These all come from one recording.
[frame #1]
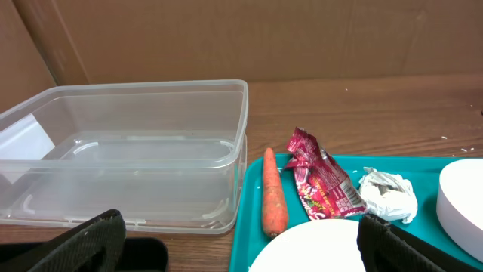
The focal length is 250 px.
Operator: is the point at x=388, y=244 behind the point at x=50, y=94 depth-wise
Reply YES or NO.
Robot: NO
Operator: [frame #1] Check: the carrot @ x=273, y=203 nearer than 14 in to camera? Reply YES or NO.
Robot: YES
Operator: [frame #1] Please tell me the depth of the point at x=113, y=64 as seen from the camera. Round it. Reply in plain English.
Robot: Somewhere near 24 in.
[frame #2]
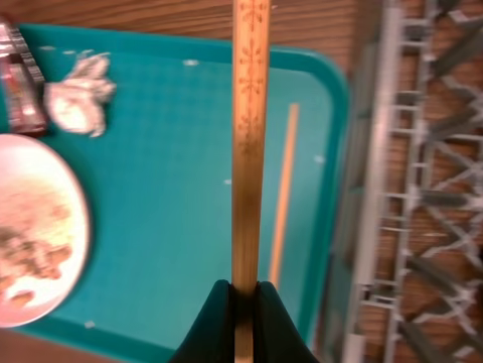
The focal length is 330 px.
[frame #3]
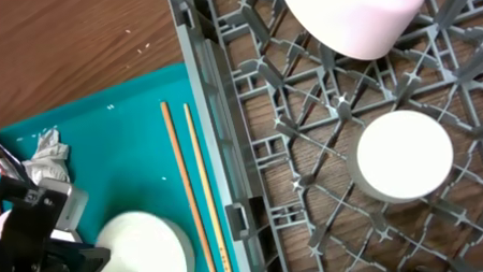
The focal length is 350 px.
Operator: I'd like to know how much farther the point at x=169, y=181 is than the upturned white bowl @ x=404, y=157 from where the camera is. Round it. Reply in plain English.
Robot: My estimate is 7 in.
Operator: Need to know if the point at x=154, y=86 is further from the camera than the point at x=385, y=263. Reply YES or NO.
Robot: YES
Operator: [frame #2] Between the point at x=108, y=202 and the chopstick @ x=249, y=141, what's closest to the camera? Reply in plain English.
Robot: Looks like the chopstick @ x=249, y=141.
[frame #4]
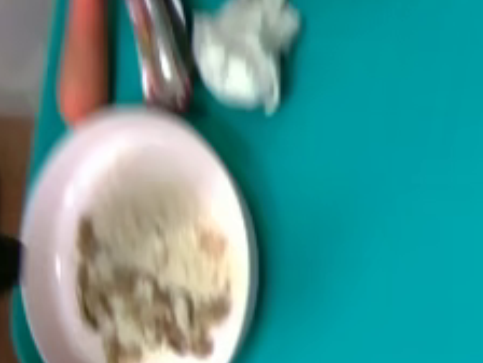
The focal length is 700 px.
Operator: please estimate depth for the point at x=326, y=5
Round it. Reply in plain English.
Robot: Looks like 16 in.
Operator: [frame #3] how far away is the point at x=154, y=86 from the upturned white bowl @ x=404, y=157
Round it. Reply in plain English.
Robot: ~12 in
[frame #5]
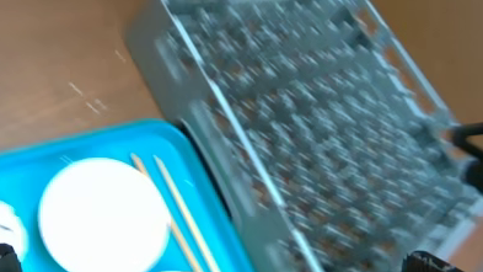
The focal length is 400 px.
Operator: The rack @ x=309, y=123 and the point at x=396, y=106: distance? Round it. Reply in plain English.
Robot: It comes to 9 in.
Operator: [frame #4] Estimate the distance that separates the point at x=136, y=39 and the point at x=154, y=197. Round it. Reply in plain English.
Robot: Somewhere around 4 in.
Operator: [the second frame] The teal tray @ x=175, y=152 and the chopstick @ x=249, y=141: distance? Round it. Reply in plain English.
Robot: Straight line: 10 in.
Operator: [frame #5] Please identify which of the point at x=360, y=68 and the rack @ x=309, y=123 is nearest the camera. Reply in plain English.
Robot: It's the rack @ x=309, y=123.
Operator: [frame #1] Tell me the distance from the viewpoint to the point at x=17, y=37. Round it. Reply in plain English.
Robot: Close to 22 in.
